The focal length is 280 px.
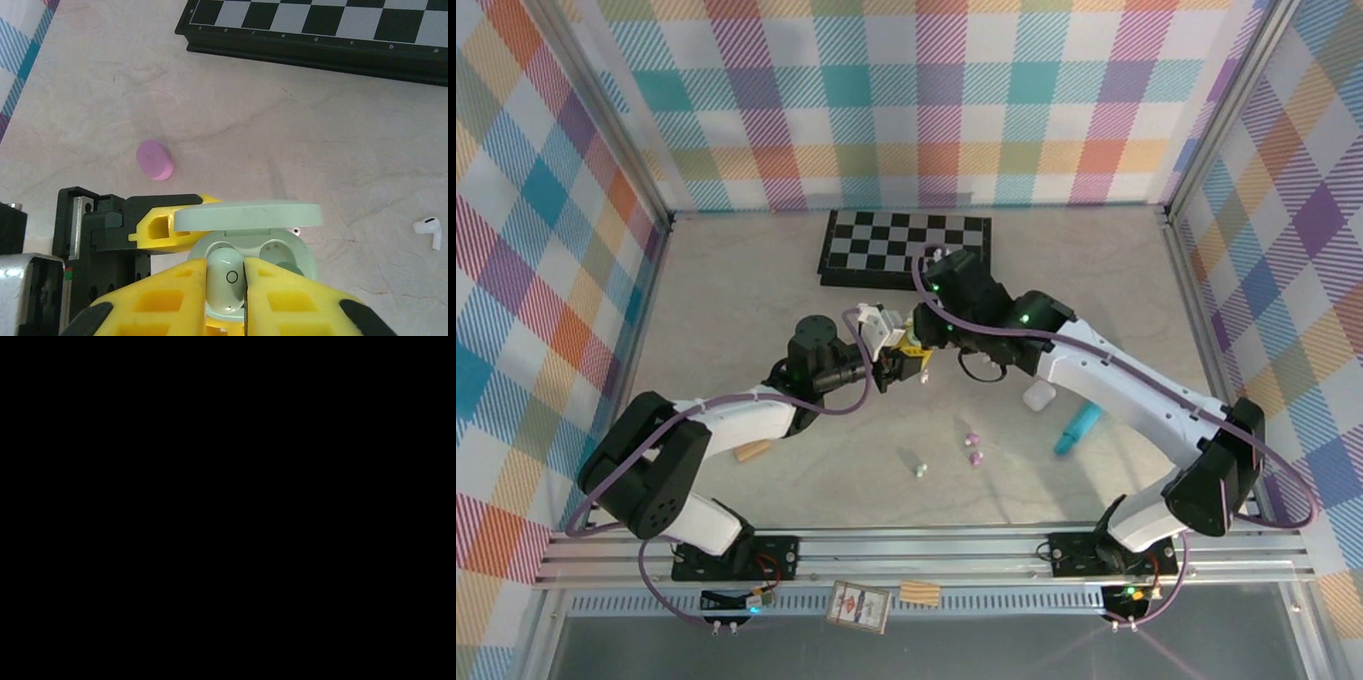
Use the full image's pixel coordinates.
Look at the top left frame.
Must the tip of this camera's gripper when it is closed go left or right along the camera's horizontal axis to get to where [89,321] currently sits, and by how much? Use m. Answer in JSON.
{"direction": "left", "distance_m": 0.029}

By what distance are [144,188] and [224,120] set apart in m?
0.149

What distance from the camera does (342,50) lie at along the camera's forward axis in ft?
1.011

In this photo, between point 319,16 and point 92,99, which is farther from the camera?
point 92,99

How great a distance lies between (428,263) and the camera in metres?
0.266

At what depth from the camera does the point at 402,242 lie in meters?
0.277

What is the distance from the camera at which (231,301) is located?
0.083 metres

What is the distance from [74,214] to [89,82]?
41.8 cm

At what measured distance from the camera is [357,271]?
28.3 cm

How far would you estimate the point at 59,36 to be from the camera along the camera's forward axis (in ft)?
1.801

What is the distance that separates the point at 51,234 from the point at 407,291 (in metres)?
0.476

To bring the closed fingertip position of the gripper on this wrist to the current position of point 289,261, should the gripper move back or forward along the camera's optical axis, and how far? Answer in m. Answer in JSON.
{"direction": "forward", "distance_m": 0.031}

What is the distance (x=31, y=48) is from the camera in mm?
603

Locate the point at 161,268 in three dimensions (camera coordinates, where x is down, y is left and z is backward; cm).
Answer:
(12.9, 7.7, -35.5)

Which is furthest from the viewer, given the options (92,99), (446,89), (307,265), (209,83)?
(92,99)

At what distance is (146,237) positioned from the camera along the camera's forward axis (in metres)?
0.129

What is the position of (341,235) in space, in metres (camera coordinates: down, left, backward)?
(0.072, -0.131, -0.297)

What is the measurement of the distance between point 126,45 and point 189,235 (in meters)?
0.451

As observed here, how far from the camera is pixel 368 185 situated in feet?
0.985

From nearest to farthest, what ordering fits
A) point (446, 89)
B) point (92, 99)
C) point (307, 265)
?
point (307, 265), point (446, 89), point (92, 99)

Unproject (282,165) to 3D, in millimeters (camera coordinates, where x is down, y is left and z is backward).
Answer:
(-5, -76, -337)

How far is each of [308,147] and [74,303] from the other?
28.6cm

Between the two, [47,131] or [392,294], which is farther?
[47,131]

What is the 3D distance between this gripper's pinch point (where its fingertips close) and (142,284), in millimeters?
31

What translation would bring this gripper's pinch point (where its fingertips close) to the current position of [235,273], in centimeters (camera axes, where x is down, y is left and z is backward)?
(-0.3, -0.3, 0.9)

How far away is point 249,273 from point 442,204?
0.291m
